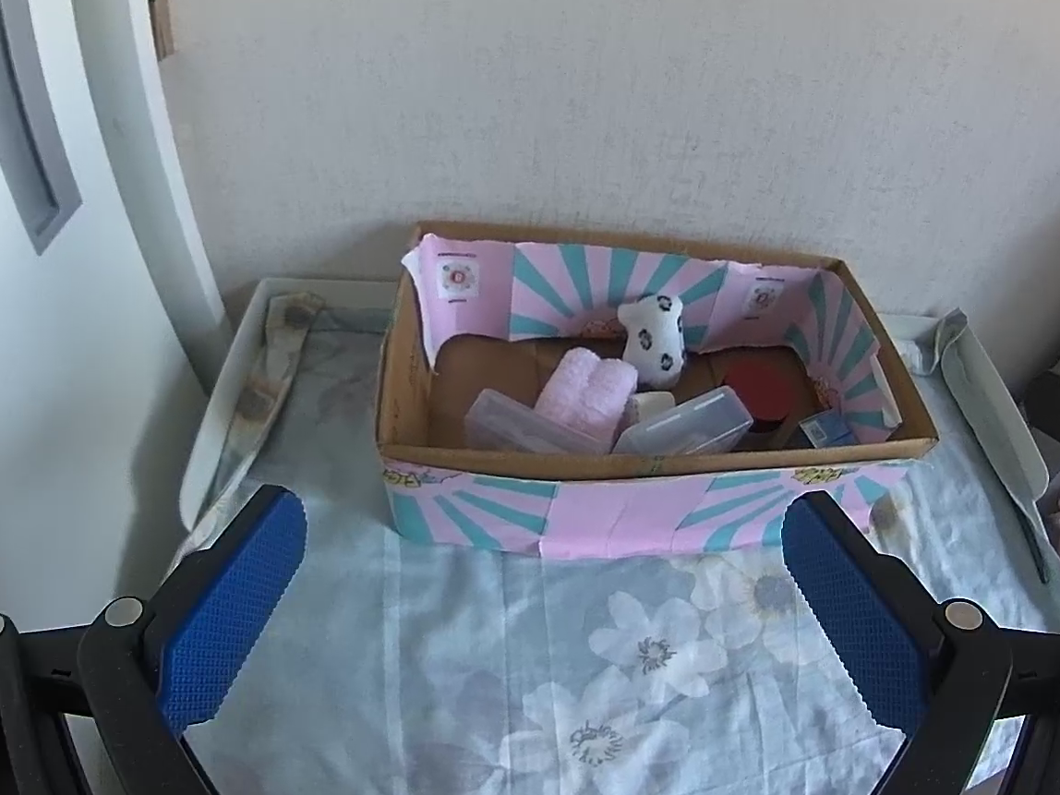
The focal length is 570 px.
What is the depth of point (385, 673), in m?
0.291
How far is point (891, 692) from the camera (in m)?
0.062
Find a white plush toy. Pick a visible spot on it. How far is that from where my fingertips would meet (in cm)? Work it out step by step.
Where the fingertips would meet: pixel (543, 508), depth ≈ 13.1 cm
White plush toy: pixel (661, 360), depth ≈ 41.5 cm
Forward = object depth − fingertip depth = 41.5 − 13.1 = 28.4 cm
Right of the fingertips ≈ 8.7 cm
Down from the fingertips ≈ -3.4 cm
Straight-line distance = √(forward² + right² + down²) = √(28.4² + 8.7² + (-3.4)²) = 29.9 cm
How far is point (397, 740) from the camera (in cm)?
26.4
